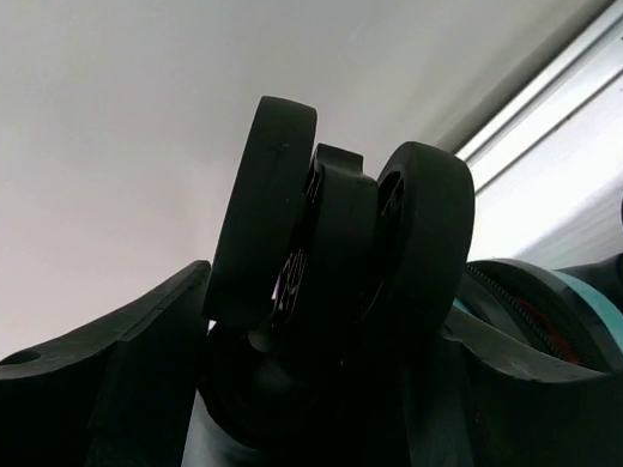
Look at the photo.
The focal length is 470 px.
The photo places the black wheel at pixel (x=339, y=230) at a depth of 10.0 centimeters.
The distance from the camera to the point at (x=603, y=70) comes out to 28.3 centimeters.
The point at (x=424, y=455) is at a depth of 9.6 centimeters.
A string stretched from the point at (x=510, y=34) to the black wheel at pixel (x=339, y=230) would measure 28.8 centimeters.
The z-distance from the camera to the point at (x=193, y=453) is 13.1 centimeters.
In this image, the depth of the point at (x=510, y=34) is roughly 31.5 centimeters.
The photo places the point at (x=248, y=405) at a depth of 12.4 centimeters.
